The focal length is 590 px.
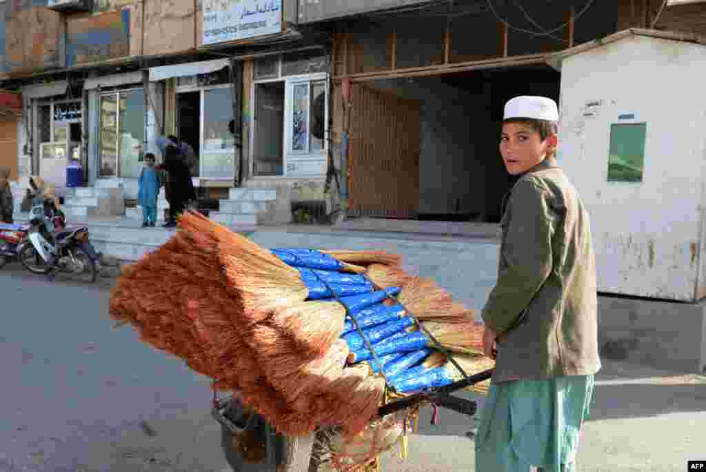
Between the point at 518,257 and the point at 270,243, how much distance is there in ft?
24.3

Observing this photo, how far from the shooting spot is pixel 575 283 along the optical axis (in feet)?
6.84

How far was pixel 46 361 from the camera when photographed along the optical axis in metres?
4.87

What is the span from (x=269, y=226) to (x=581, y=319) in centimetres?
876

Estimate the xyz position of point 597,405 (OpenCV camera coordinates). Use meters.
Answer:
(1.73, 1.20, 4.20)

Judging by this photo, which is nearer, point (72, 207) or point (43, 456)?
point (43, 456)

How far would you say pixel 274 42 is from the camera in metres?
11.5

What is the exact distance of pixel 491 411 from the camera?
2143 mm

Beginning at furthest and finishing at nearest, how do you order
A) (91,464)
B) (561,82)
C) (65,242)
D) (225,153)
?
(225,153) → (65,242) → (561,82) → (91,464)

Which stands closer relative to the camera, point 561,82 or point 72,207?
point 561,82

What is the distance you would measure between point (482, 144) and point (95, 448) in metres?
11.3

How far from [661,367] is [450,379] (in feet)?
11.4

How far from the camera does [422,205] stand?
11.5 m

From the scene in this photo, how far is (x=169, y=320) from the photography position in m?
2.43

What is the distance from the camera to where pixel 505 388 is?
2100 millimetres

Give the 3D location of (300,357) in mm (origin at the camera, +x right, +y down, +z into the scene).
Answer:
(-193, 443, 2174)

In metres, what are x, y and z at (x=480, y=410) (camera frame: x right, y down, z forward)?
(0.87, 1.19, 4.06)

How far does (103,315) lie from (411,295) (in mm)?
4940

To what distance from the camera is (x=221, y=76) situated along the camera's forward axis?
12961 millimetres

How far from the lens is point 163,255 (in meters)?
2.43

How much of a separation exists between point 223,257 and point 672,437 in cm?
308

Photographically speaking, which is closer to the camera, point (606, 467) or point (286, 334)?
point (286, 334)

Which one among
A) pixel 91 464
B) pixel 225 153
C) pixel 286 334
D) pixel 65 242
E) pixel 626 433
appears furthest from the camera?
pixel 225 153
